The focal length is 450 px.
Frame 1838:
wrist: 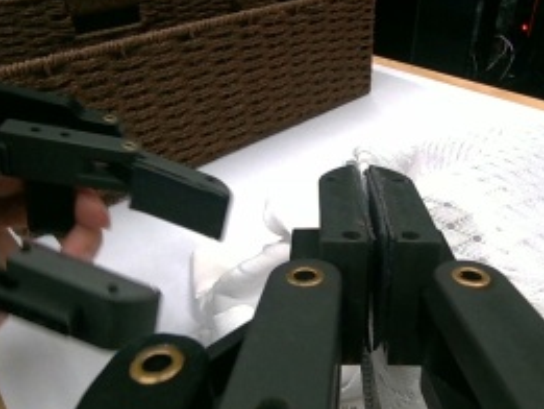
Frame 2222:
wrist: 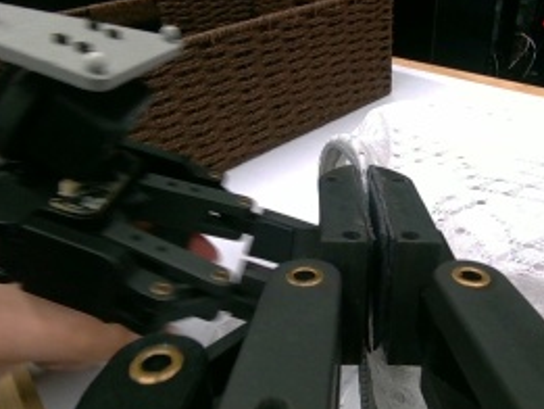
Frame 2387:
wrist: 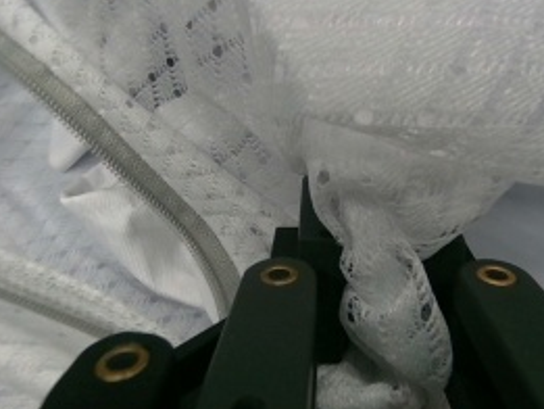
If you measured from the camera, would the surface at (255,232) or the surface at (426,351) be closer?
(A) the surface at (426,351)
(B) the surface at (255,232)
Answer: (A)
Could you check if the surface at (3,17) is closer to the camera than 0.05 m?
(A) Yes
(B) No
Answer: (B)
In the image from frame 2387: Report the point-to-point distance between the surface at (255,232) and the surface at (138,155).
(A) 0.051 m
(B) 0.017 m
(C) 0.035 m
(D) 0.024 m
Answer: (C)
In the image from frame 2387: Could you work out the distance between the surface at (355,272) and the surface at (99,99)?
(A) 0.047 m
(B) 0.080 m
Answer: (B)
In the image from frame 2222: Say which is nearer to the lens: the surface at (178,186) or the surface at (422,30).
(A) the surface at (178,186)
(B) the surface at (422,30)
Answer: (A)
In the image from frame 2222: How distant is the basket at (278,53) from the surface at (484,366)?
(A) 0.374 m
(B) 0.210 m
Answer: (A)
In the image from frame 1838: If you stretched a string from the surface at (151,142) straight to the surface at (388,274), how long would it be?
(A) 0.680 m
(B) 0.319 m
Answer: (B)
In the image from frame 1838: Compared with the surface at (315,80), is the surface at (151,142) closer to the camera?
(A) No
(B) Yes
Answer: (B)
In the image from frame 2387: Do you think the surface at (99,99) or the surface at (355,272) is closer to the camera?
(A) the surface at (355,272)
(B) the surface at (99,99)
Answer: (A)
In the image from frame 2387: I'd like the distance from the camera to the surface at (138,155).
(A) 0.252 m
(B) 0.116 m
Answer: (B)
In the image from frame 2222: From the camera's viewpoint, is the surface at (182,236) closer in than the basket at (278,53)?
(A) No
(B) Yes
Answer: (B)
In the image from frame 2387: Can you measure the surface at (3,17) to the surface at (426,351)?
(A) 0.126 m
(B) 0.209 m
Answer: (A)
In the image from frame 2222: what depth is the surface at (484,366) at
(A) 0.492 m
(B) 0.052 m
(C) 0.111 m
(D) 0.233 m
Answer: (B)
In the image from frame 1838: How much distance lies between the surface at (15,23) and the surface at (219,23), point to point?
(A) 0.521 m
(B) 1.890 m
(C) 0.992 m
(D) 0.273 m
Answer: (D)
